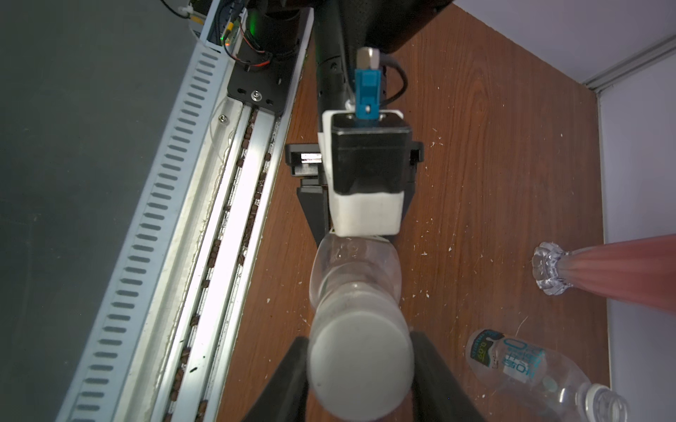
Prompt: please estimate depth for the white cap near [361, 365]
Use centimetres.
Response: 8 centimetres

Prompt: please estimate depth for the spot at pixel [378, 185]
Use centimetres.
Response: 10 centimetres

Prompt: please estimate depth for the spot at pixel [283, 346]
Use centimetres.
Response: 29 centimetres

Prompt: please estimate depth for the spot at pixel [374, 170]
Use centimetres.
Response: 10 centimetres

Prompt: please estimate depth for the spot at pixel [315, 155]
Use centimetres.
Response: 18 centimetres

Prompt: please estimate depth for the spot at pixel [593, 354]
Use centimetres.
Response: 50 centimetres

